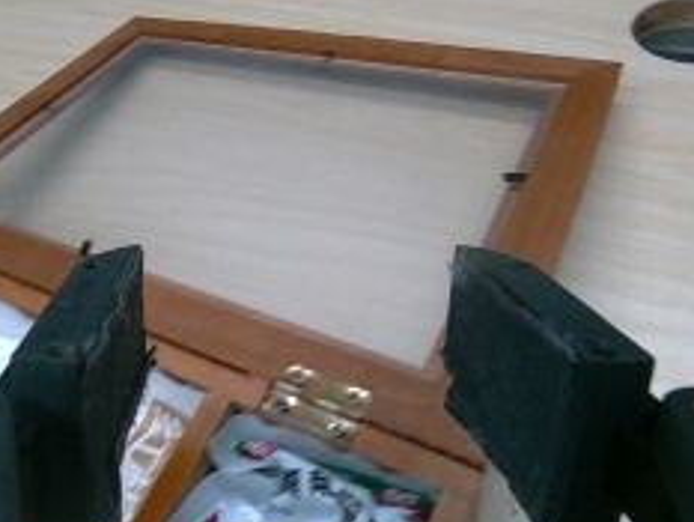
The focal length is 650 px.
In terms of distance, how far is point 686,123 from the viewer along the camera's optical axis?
27.8 cm

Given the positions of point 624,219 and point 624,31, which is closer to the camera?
point 624,219

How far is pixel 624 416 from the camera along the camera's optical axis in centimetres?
7.4

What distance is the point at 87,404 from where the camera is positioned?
69 millimetres

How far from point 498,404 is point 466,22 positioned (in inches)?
11.42

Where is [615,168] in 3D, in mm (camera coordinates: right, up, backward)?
(102, 36, -269)

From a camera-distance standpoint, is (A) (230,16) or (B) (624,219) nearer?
(B) (624,219)

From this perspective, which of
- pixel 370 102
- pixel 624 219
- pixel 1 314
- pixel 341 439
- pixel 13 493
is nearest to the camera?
pixel 13 493

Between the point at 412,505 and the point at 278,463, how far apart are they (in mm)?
33

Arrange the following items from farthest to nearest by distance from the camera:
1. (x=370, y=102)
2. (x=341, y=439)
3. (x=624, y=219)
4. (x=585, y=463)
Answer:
(x=370, y=102) → (x=624, y=219) → (x=341, y=439) → (x=585, y=463)

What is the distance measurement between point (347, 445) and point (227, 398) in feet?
0.111

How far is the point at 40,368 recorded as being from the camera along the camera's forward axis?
0.218ft

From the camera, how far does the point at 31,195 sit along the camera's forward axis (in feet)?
1.002

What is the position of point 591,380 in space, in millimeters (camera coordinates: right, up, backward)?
(25, -12, -72)

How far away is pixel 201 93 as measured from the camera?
334mm

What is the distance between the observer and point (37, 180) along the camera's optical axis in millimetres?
311

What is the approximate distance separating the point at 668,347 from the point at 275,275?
0.134 metres

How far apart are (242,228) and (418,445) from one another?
142mm

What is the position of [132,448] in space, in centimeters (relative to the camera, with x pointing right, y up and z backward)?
(-6.1, -5.4, -17.7)

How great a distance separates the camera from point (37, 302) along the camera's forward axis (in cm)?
19.6

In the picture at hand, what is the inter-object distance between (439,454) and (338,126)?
0.605 ft

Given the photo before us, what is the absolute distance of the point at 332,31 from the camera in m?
0.351
